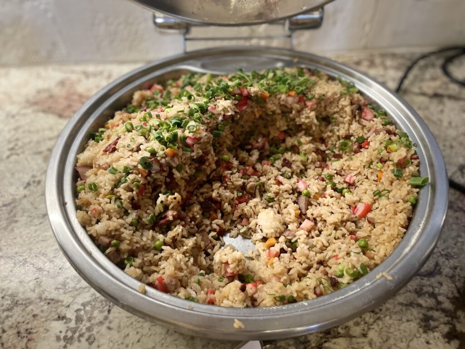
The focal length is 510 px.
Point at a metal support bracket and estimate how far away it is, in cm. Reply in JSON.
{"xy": [286, 26], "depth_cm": 69.1}
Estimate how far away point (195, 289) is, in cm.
50.4
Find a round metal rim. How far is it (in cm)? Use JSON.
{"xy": [249, 317], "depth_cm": 45.4}
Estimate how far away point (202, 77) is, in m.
0.662
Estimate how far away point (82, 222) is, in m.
0.512
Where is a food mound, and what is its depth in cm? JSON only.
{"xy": [249, 187], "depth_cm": 59.4}
